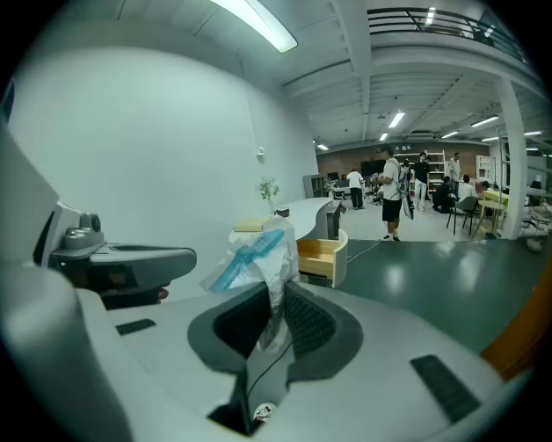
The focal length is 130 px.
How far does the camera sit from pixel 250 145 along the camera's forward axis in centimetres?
109.7

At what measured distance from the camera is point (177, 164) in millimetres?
618

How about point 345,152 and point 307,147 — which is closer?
point 307,147

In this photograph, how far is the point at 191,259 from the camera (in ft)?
0.451

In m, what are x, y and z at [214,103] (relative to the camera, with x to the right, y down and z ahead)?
(-0.472, -0.890, 0.749)

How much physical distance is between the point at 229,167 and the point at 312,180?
1.471 m

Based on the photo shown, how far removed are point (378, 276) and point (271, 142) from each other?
5.916 ft

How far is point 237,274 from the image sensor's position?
4.52 inches

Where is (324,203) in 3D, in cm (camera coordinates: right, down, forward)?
(45.2, -16.2, 118.1)

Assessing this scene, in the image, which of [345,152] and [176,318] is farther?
[345,152]

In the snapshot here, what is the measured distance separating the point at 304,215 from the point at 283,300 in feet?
2.762

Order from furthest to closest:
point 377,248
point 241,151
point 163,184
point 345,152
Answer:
point 345,152 → point 377,248 → point 241,151 → point 163,184

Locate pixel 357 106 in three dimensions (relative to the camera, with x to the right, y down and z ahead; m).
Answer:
(1.907, -2.672, 2.220)

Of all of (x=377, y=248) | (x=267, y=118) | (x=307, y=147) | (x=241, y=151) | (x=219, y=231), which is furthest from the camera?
(x=307, y=147)

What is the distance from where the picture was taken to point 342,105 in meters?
2.214

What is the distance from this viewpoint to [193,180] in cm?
71.1

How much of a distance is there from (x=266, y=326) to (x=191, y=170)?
872 mm

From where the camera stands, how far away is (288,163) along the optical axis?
1679 millimetres

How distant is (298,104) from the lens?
2017mm

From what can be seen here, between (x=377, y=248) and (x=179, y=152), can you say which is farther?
(x=377, y=248)

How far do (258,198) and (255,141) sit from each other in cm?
56.1

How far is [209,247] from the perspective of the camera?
0.808m

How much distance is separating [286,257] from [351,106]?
3.848 m
